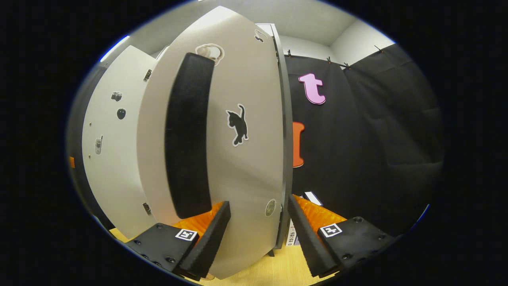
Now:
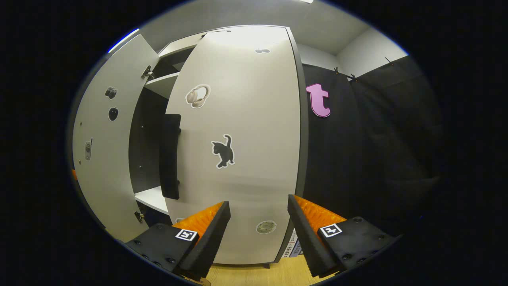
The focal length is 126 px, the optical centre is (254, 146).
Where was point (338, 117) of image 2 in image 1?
[334, 104]
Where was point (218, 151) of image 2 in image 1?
moved
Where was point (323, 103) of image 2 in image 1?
[318, 91]
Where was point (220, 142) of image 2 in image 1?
moved
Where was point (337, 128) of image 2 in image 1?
[334, 115]
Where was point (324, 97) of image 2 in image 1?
[318, 85]
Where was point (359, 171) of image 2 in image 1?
[359, 156]
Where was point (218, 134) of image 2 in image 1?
moved
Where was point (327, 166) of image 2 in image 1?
[327, 151]
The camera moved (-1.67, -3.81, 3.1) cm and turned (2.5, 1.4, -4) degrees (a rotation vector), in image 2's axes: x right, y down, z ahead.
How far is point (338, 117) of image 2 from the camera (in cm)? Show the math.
In image 1: (334, 104)
Lens distortion: too large to triangulate
Depth by eye ~ 72.2 cm
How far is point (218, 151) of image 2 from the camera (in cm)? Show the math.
In image 1: it moved, so can't triangulate
Depth by eye ~ 20.8 cm
